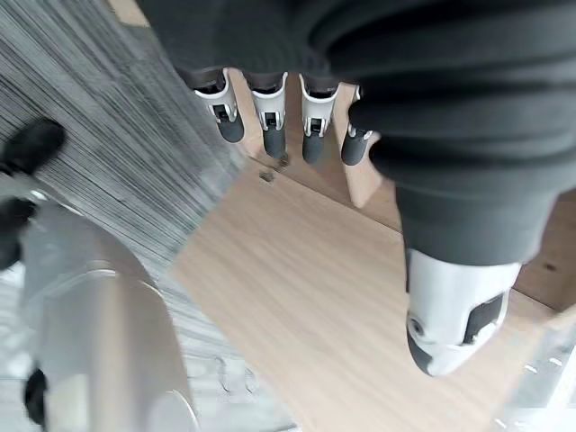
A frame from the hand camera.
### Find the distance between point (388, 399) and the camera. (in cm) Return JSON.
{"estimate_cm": 47.1}

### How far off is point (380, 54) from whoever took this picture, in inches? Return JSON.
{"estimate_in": 1.8}

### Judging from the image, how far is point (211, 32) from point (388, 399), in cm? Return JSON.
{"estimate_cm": 54.8}

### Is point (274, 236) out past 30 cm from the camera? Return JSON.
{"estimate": true}

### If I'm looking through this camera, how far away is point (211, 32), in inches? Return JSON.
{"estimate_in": 2.6}

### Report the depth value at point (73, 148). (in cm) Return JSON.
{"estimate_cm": 57.8}

